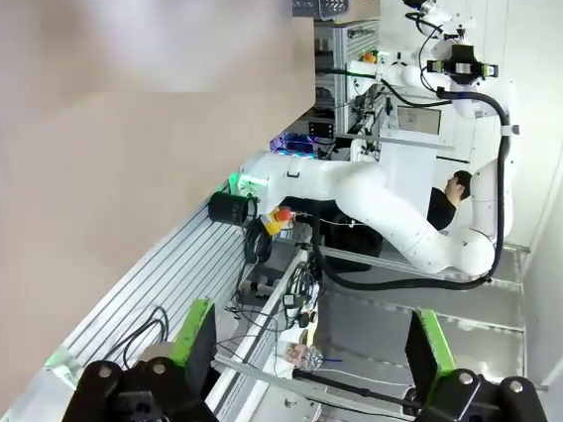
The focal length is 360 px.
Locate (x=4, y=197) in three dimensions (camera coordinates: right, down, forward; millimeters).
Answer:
(-291, -17, 297)

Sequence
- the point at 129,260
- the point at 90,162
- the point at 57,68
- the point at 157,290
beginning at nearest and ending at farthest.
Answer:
the point at 57,68, the point at 90,162, the point at 129,260, the point at 157,290

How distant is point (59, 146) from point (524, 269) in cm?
352.8

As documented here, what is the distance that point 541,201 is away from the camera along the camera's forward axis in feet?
8.305

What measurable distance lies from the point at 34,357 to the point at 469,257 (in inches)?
36.96

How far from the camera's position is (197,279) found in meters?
0.905

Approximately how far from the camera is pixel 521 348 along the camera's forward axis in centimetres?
238.2

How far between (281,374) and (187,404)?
1.341 metres

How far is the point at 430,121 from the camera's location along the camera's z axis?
2.240 m

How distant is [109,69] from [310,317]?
127.9cm

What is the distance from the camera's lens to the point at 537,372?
6.730ft

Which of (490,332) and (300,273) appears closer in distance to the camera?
(300,273)

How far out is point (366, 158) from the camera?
2136 millimetres

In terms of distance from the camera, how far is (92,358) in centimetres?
59.1

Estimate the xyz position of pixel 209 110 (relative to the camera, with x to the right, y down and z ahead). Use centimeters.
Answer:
(-12.6, -17.6, 60.6)

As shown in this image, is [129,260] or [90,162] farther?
[129,260]

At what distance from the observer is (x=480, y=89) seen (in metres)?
0.727

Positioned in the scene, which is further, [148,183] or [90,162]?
[148,183]

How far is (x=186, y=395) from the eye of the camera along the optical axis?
0.084m

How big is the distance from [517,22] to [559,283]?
1.960 metres

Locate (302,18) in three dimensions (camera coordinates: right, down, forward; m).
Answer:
(0.053, -0.516, 0.867)

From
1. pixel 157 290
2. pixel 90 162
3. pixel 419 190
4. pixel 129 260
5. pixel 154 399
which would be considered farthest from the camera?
pixel 419 190

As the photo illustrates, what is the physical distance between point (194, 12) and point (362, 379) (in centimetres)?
262.2
